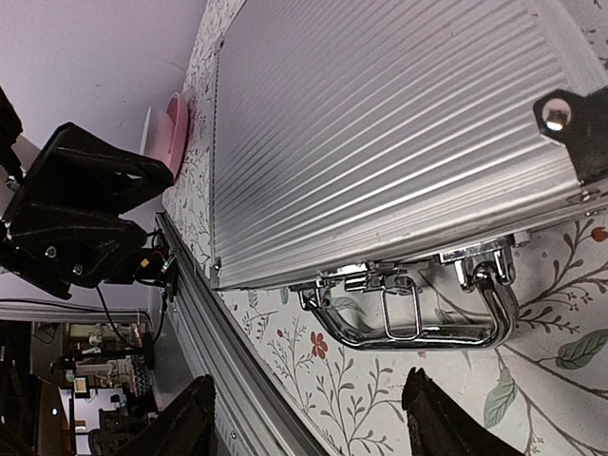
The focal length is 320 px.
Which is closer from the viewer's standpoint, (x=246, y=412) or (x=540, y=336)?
(x=540, y=336)

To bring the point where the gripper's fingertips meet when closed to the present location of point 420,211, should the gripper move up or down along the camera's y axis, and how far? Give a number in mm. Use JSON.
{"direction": "up", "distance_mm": 56}

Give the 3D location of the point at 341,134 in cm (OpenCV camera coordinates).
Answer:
(1.1, -3.0, 10.1)

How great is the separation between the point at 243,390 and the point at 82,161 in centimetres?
25.5

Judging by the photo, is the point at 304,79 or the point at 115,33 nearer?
the point at 304,79

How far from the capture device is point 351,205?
0.317ft

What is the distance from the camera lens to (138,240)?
0.454 ft

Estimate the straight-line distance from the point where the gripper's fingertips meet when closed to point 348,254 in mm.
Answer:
46

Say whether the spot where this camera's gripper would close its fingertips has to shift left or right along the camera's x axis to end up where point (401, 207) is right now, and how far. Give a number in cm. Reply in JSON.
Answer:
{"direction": "right", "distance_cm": 2.3}

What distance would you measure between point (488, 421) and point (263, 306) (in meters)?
0.198

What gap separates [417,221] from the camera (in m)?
0.076

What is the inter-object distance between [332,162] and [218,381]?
0.343 m

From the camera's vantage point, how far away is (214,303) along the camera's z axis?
36.9 cm

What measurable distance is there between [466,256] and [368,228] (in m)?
0.034

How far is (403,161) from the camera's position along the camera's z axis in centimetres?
8.1

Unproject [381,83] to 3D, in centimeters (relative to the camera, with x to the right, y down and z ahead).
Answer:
(2.2, -4.2, 8.7)

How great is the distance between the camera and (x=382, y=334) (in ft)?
0.498

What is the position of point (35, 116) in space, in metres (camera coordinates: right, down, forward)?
(-0.611, -0.248, 0.526)

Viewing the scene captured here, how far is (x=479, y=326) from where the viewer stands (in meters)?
0.113

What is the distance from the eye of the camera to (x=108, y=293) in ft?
2.429

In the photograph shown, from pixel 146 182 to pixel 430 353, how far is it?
16.2 cm

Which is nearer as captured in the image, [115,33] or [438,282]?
[438,282]

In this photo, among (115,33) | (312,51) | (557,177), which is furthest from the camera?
(115,33)

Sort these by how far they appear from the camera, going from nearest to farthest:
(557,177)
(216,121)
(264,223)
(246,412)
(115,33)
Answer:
(557,177)
(264,223)
(216,121)
(246,412)
(115,33)

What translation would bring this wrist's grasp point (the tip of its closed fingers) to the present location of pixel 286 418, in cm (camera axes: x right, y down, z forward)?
(-1.7, 10.1, 13.5)

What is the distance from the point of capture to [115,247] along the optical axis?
14.9cm

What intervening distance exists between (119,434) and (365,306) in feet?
8.783
